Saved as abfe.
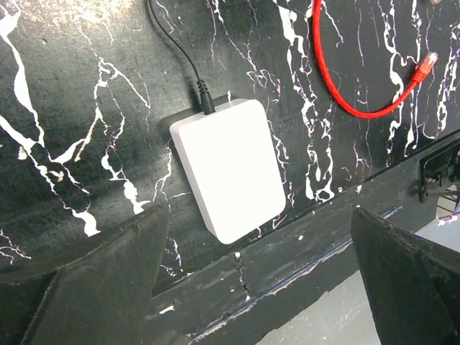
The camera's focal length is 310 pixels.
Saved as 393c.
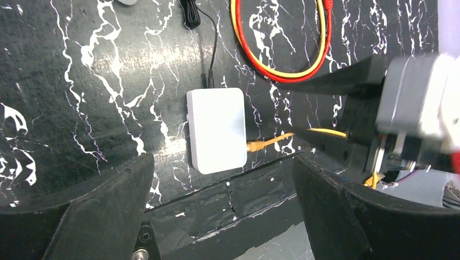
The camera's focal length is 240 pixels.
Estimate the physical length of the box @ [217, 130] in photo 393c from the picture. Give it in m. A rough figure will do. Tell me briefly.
Estimated 0.10 m.
